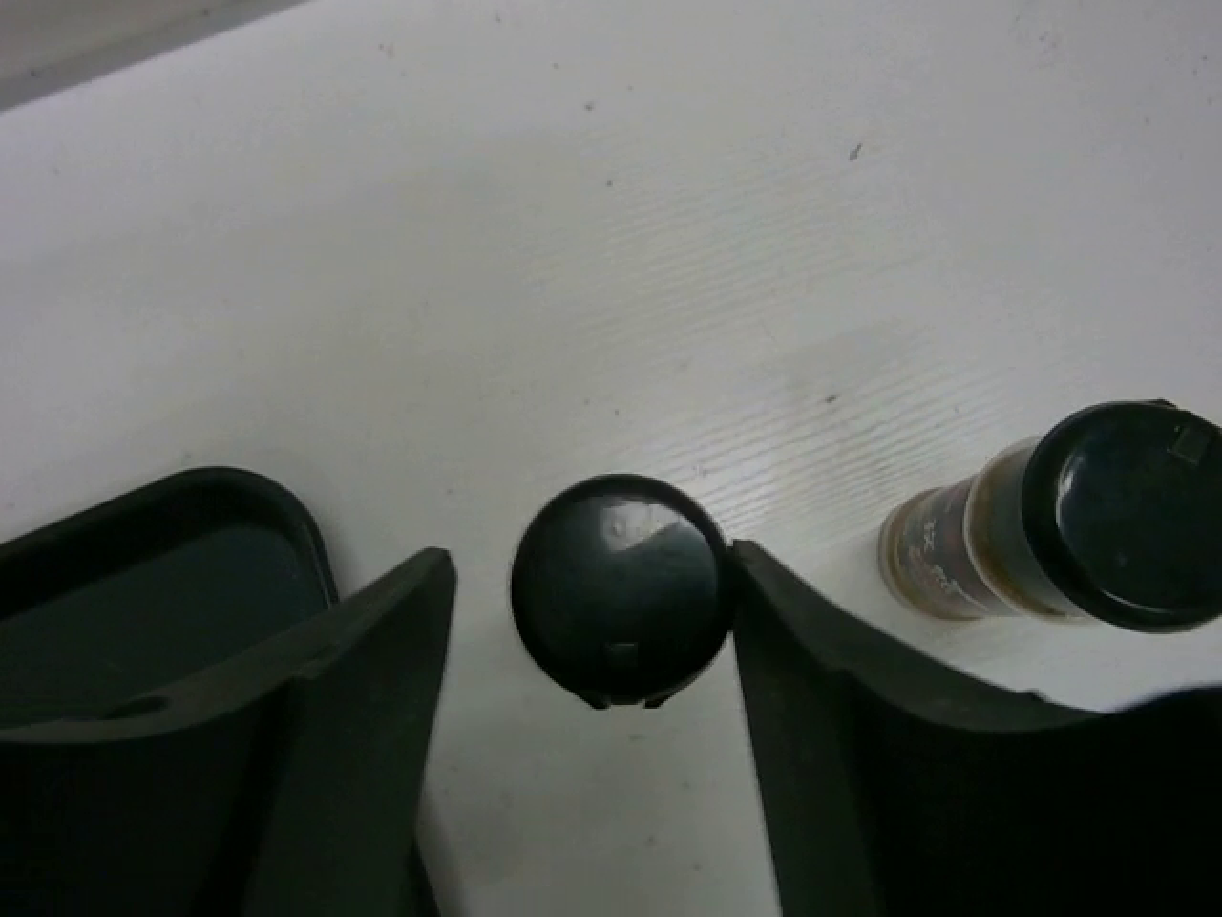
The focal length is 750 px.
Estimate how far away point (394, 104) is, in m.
0.28
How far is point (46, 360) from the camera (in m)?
0.27
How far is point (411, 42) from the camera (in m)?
0.28
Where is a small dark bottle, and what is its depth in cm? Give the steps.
Pixel: (623, 589)
Edge pixels: (542, 509), (703, 670)
Apparent span = √((703 - 542)² + (670 - 509)²) = 228 px
Real span ≈ 4.0 cm
Depth = focal length × real span / apparent span = 750 × 4.0 / 228 = 13.2 cm
